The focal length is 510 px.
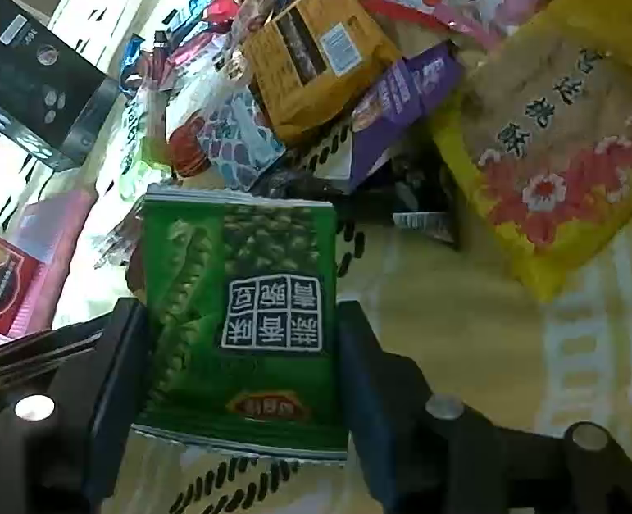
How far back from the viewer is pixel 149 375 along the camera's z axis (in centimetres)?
11.1

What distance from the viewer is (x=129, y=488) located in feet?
0.677

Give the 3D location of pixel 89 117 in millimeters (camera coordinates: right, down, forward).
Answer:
(-218, -133, 439)

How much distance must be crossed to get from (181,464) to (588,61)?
0.207 metres

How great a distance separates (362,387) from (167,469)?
0.462 ft

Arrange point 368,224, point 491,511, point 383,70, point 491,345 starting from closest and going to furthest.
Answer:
point 491,511
point 491,345
point 368,224
point 383,70

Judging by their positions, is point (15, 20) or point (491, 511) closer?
point (491, 511)

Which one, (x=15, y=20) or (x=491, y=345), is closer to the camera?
(x=491, y=345)

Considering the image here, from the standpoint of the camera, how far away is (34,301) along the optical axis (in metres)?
0.359

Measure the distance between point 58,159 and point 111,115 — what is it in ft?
0.232

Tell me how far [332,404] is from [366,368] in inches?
0.68

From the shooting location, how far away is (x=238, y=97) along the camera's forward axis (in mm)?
261

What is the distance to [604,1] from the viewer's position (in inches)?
4.35

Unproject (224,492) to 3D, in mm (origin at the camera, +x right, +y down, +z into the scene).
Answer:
(-30, 87, 169)

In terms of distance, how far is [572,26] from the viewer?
130 mm

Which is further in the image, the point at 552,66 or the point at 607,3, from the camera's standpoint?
the point at 552,66

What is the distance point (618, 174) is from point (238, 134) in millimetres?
178

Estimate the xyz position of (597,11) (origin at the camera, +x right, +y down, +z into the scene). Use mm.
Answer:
(84, -65, 115)

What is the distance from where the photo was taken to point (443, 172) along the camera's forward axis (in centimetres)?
15.7

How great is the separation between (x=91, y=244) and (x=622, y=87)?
1.162 ft

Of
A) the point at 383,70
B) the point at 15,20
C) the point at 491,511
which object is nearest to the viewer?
the point at 491,511

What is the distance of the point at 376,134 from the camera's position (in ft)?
0.546

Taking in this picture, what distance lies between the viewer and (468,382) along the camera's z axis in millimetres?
134
